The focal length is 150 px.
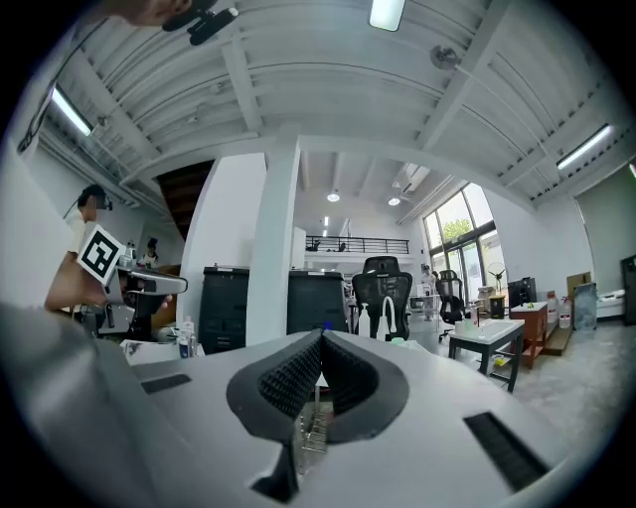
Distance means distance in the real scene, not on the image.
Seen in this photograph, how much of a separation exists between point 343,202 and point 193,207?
6.246m

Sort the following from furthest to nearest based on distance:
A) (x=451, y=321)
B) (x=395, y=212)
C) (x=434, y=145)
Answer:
1. (x=395, y=212)
2. (x=451, y=321)
3. (x=434, y=145)

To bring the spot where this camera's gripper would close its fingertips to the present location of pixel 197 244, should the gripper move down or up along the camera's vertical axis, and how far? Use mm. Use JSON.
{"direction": "up", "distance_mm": 172}

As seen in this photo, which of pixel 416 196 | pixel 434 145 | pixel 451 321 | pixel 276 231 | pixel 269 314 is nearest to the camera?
pixel 269 314

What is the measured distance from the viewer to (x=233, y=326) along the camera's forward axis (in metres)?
1.100

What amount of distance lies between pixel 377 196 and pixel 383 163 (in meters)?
1.900

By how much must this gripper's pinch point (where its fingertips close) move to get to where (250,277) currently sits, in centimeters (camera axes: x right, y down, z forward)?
(-44.3, 8.3, 81.1)

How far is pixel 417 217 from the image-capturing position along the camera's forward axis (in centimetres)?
639.4

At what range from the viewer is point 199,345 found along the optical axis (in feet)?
2.162

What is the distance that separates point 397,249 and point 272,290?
6.940m

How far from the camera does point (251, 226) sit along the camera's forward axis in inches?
100.36

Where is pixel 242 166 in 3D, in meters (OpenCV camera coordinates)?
(-1.216, -1.417, 2.002)

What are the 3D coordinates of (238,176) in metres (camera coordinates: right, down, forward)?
(-1.215, -1.184, 1.901)

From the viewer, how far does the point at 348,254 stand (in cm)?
622.7

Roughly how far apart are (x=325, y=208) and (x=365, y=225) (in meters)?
2.067

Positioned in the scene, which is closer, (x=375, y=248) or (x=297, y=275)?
(x=297, y=275)

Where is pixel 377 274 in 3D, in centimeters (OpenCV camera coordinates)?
(48.1, 15.4, 123.1)

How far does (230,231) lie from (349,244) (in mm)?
5522

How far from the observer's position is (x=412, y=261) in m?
6.140

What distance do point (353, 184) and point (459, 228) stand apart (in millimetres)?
4822

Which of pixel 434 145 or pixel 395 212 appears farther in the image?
pixel 395 212

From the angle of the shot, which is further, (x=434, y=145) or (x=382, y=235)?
(x=382, y=235)

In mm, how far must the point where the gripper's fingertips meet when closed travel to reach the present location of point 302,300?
1144

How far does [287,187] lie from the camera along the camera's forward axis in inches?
42.92

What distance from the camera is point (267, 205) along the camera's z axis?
3.421 feet

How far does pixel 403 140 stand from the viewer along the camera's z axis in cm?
138.4

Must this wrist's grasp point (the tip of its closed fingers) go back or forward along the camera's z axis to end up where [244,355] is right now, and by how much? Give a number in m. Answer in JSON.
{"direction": "back", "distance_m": 0.041}
